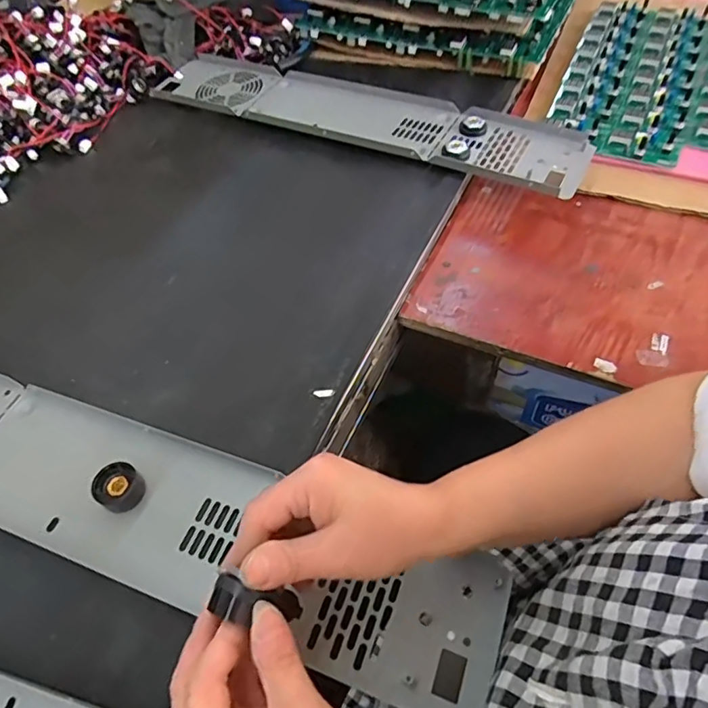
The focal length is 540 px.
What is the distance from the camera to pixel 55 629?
328 mm

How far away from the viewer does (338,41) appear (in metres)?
0.734

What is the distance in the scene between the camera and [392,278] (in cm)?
49.7

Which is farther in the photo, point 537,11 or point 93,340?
point 537,11

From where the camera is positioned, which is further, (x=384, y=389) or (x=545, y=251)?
(x=384, y=389)

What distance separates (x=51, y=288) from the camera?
1.756 ft

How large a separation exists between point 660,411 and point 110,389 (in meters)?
0.390

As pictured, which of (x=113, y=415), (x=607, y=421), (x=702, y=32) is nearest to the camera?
(x=607, y=421)

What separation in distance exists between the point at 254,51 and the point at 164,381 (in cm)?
52.6

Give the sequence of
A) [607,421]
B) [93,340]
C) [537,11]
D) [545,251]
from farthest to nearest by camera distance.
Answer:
[537,11] > [545,251] > [93,340] > [607,421]

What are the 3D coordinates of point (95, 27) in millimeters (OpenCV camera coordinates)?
(-354, -448, 738)

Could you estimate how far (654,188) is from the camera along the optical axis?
0.569 metres

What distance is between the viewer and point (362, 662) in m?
0.318

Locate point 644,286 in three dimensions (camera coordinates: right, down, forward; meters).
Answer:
(0.272, -0.063, 0.504)

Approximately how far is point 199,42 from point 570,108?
523 mm

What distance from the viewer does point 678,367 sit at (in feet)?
1.459

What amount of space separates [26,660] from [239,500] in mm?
150

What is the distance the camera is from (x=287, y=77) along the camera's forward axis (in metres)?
0.688

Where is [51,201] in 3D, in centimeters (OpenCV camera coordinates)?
(-34.7, -17.5, 61.7)

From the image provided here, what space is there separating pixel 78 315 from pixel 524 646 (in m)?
0.460

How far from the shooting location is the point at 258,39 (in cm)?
72.8

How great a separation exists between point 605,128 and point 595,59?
157mm

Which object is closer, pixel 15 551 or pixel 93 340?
pixel 15 551
